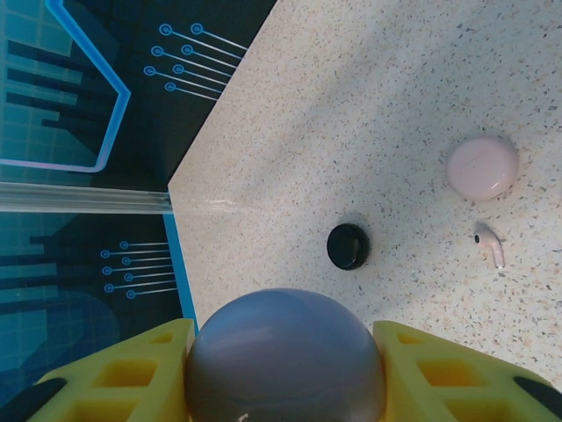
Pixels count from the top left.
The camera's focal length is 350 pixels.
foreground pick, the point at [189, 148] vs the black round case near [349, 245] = black round case near [349, 245]
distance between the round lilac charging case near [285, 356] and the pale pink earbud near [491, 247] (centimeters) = 24.4
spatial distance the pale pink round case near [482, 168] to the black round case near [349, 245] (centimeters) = 14.3
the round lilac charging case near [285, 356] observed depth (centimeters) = 7.6
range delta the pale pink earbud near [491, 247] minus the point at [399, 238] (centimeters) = -6.7
